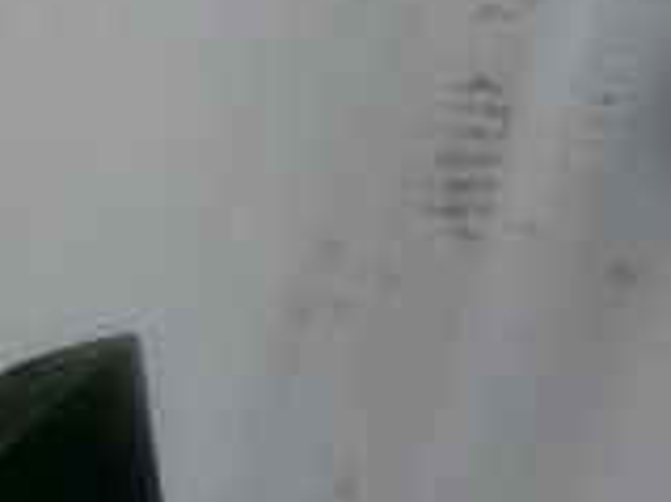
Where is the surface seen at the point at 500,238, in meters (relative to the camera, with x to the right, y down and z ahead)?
(0.069, -0.005, 0.381)

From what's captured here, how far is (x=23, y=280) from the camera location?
0.446 meters

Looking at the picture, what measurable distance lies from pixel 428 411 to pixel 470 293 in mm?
52

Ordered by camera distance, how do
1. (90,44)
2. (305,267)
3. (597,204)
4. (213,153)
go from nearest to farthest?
1. (597,204)
2. (305,267)
3. (213,153)
4. (90,44)

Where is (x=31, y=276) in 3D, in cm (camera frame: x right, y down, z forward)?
(-13.6, 1.3, 44.5)

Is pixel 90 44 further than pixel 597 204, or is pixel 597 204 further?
pixel 90 44

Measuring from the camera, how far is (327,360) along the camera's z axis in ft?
1.284

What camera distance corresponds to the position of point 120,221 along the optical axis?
43.8 cm

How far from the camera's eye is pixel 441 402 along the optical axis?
14.65 inches

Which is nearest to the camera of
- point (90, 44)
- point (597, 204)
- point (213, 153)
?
point (597, 204)

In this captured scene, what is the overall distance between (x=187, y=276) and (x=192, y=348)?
32 millimetres

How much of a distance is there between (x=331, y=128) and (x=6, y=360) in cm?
18.0

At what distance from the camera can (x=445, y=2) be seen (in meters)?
0.414

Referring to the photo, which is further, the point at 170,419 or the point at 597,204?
the point at 170,419

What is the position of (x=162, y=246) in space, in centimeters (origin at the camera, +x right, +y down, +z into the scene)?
(-7.5, -0.1, 42.8)

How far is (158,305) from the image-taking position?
422mm

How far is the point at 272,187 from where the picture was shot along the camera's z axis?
41.9 cm

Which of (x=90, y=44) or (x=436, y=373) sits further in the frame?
(x=90, y=44)

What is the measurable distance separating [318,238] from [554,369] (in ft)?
0.385

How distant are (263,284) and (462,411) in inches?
4.09

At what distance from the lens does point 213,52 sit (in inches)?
17.46

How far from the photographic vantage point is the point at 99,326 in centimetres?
42.8

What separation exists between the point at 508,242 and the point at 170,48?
18.5 cm
